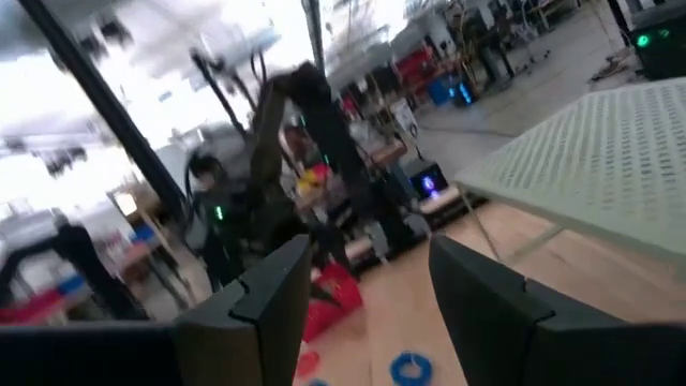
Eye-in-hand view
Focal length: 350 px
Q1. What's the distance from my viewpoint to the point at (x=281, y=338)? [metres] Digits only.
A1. 0.07

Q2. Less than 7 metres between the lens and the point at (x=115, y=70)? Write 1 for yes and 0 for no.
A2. 1

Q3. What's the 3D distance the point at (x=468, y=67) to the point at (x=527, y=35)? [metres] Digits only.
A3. 0.83

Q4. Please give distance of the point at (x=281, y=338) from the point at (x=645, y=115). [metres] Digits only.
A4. 0.40

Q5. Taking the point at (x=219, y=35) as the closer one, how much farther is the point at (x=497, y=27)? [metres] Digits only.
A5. 0.78

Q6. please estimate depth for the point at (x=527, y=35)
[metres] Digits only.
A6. 4.43

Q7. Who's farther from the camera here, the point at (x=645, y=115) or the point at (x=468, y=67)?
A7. point at (x=468, y=67)

